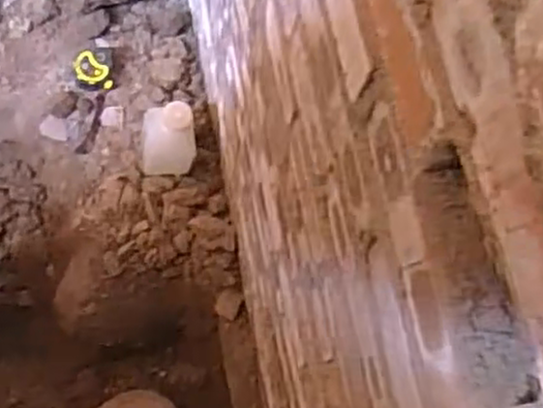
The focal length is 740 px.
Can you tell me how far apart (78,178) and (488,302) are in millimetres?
970

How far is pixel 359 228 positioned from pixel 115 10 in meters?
0.927

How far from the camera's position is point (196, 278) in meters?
1.157

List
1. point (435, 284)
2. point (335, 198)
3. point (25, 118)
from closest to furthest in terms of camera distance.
1. point (435, 284)
2. point (335, 198)
3. point (25, 118)

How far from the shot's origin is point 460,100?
0.308 meters

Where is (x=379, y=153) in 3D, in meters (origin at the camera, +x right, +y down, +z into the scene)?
(0.059, -0.029, 0.424)

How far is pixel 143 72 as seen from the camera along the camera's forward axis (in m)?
1.261

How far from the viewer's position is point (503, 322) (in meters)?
0.361

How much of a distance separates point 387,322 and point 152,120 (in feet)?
2.315

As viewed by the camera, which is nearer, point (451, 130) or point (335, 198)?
point (451, 130)

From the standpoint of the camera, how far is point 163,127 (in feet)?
3.552

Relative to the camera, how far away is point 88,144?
1.213 metres

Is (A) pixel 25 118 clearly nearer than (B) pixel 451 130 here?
No

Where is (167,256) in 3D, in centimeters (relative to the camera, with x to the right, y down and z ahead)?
(-16.5, 8.1, 115.6)

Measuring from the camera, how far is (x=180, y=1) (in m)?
1.301

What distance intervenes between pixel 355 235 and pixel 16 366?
3.229 ft

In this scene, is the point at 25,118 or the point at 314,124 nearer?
the point at 314,124

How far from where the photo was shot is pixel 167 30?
127.9cm

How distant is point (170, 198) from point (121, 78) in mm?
241

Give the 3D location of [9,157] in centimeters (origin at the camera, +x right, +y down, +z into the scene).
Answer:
(-49.3, -8.6, 132.7)

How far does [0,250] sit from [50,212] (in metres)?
0.119

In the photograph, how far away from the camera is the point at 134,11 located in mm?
1288

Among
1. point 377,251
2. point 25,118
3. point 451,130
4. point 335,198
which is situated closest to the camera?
point 451,130
